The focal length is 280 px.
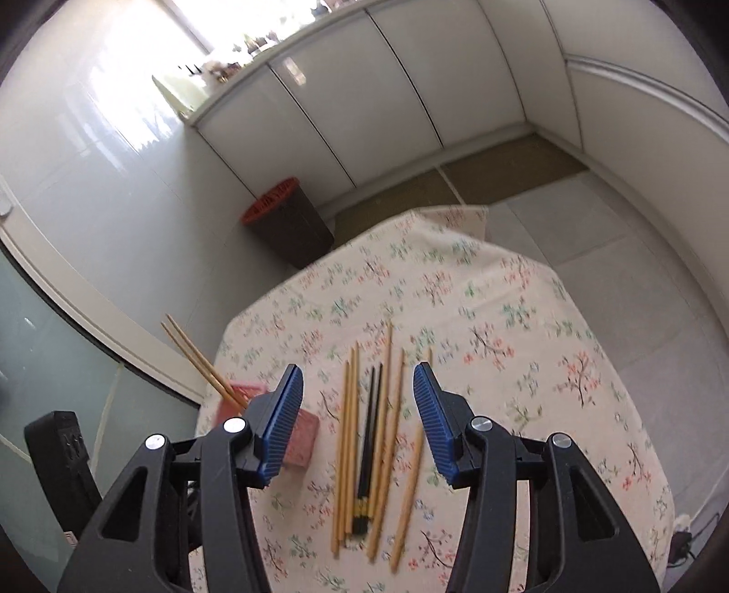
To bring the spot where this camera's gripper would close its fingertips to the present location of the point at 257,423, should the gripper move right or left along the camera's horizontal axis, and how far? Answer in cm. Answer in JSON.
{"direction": "left", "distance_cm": 3.2}

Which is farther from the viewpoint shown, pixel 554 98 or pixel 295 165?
pixel 295 165

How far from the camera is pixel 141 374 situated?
0.40 meters

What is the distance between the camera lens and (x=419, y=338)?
1.076 ft

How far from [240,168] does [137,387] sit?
3.156 ft

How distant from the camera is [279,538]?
0.786 ft

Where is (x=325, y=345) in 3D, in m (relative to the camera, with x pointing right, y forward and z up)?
(-0.048, 0.402, -0.062)

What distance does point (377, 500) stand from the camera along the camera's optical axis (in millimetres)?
229

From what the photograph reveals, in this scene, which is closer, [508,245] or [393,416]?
[393,416]

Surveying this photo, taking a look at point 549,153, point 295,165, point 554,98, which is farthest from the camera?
point 295,165

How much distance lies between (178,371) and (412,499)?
0.50 m

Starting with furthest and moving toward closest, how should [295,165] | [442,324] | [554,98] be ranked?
[295,165] → [554,98] → [442,324]

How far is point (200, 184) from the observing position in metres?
0.84

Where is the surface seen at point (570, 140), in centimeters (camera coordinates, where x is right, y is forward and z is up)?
(70.1, 61.1, 53.6)

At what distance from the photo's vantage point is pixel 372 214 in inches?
42.27

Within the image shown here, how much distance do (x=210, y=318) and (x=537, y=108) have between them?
1329mm

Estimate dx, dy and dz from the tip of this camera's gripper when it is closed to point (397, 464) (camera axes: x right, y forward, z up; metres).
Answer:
(0.038, 0.118, -0.125)

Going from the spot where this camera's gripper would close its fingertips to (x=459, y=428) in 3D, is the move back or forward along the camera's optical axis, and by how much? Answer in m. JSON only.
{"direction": "back", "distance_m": 0.053}

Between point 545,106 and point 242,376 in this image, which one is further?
point 545,106

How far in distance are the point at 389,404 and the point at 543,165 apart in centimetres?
97.1

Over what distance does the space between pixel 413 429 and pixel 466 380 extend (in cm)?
7.4

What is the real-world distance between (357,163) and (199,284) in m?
0.75

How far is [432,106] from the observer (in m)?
0.84

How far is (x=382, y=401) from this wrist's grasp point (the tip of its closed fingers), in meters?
0.19

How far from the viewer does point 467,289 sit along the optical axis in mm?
333

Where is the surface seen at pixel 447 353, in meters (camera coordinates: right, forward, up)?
(0.098, 0.296, -0.056)

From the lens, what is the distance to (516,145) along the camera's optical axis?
0.89 metres
